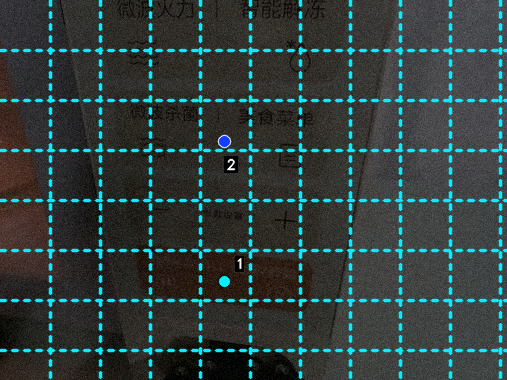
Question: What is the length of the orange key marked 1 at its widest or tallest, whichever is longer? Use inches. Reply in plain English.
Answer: I'd say 2.3 inches.

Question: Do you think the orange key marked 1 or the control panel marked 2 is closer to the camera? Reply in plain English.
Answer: The control panel is closest.

